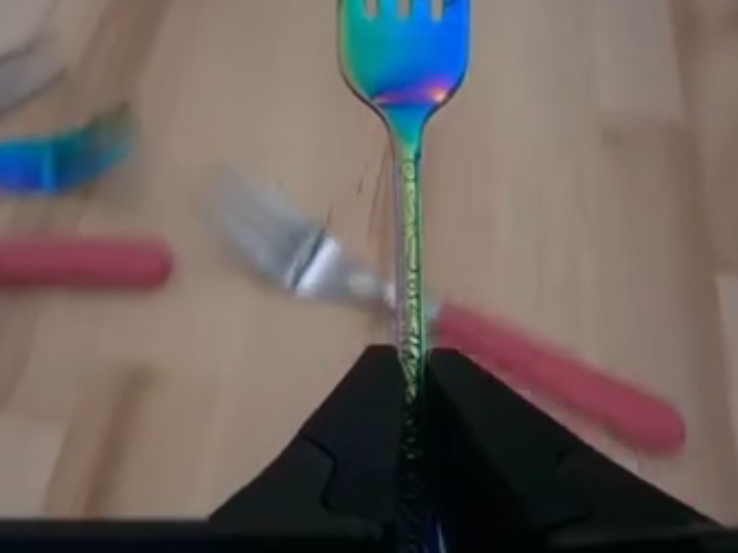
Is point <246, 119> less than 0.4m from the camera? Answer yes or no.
yes

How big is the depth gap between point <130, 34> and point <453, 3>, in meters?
By about 0.202m.

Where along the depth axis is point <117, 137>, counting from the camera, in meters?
I'd estimate 0.290m.

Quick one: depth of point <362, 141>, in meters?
Around 0.306m.

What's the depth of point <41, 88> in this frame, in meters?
Its depth is about 0.297m.

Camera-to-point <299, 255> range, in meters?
Point <299, 255> sits about 0.276m away.

